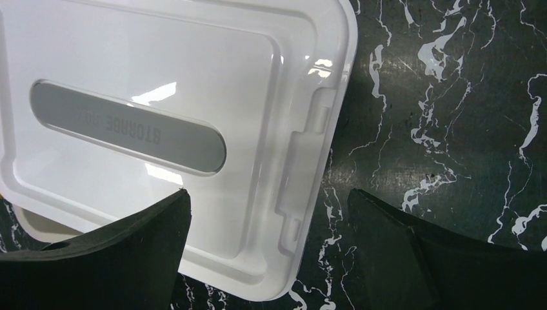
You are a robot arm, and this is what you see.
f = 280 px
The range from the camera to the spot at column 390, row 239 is 9.6 centimeters.
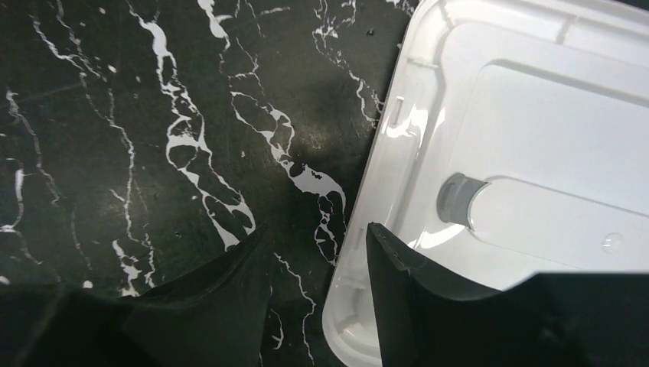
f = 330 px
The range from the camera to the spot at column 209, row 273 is 8.8 centimeters.
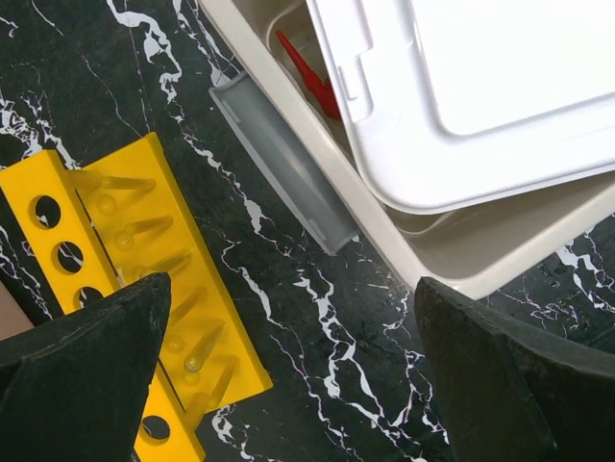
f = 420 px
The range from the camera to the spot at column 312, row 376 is 35.7 centimeters.
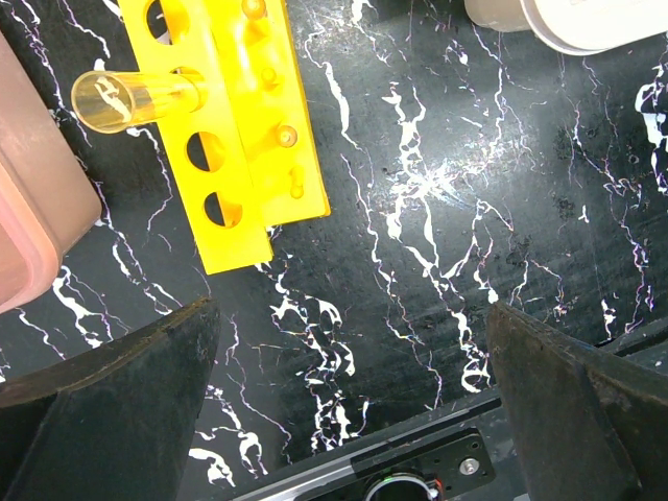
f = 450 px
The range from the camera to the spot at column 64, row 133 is 31.7 centimeters.
